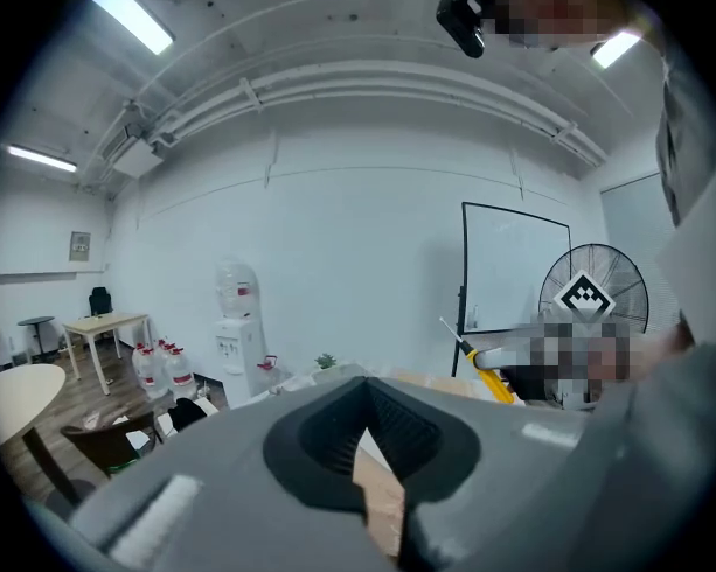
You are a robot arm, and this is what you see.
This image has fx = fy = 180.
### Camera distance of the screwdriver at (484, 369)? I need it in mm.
187 millimetres.

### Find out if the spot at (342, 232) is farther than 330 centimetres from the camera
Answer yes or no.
No.

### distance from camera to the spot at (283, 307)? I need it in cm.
139.8 centimetres.

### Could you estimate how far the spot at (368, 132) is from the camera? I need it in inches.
50.8 inches.

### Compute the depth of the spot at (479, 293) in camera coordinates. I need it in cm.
99.8 centimetres.

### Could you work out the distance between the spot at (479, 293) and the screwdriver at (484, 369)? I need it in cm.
102.0 centimetres.

